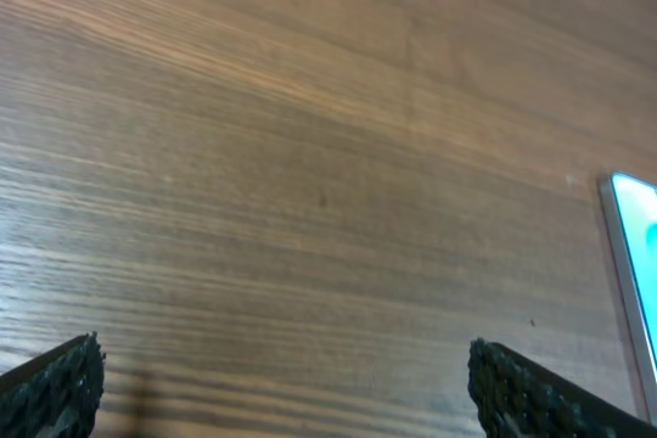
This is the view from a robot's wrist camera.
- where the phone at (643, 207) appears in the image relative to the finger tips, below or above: Above.
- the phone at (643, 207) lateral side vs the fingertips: Right.
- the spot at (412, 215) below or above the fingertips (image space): Above.
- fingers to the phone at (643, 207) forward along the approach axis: 0.134 meters.
